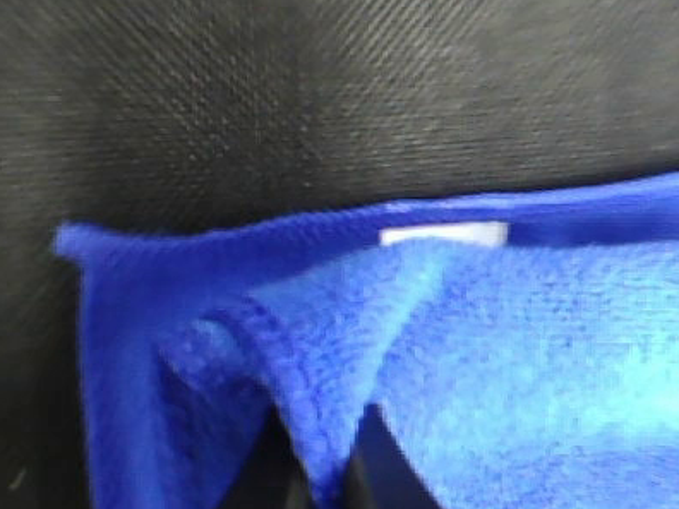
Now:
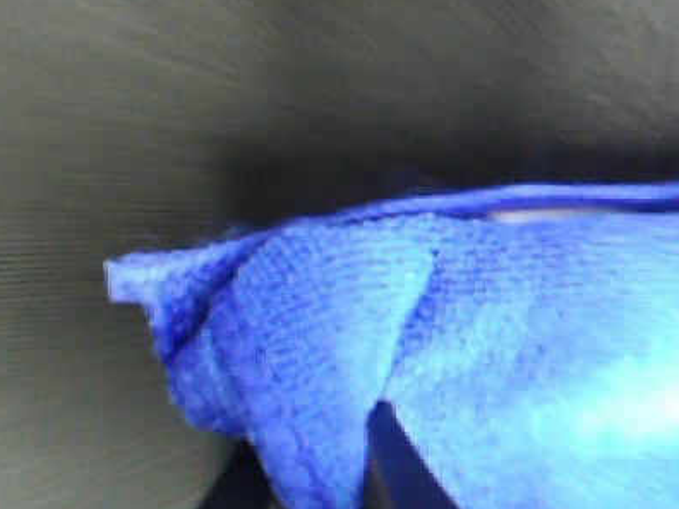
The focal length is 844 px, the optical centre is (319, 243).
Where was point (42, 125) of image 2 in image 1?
out of view
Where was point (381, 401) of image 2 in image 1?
moved
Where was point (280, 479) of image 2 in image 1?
on the gripper
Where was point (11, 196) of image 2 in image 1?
out of view
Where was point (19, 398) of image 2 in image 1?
out of view
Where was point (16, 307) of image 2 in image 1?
out of view
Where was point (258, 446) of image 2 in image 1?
on the gripper
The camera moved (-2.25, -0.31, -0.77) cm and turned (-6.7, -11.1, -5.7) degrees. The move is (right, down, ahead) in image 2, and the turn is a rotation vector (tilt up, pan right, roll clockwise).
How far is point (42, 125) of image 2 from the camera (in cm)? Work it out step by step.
In image 1: out of view, so can't triangulate
Depth ≈ 15.3 cm
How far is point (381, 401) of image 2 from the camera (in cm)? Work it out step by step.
In image 1: it moved, so can't triangulate
Depth ≈ 11.9 cm
